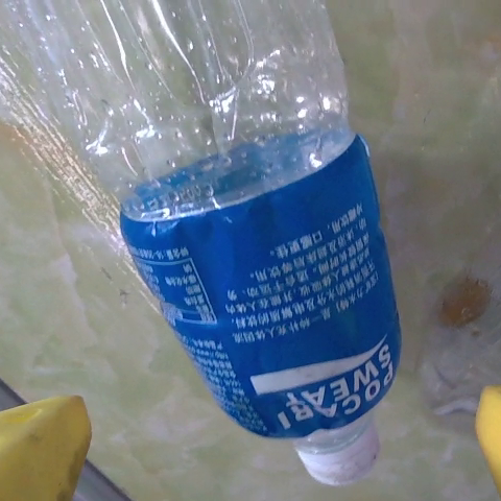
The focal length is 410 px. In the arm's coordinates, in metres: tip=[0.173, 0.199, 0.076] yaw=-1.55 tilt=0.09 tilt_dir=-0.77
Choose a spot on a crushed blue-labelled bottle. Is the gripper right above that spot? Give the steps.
Crushed blue-labelled bottle: pixel (271, 303)
Going straight down, the gripper lands at: (279, 390)
Offset right in the image ≈ -0.001 m
Offset up in the image ≈ 0.025 m
Image right, in the arm's axes = (cos(yaw), sin(yaw)) = (cos(-1.55), sin(-1.55)) = (0.021, -1.000)
Image up, in the arm's axes = (-sin(yaw), cos(yaw)) = (1.000, 0.021)
Move = offset right × image right + offset up × image up = -0.001 × (0.021, -1.000) + 0.025 × (1.000, 0.021) = (0.025, 0.002) m
Target = tip + move = (0.173, 0.199) + (0.025, 0.002) = (0.198, 0.201) m
Distance to move = √(0.025² + 0.002²) = 0.025 m
Lined up (within 0.02 m)? 0.025 ≥ 0.02, so no
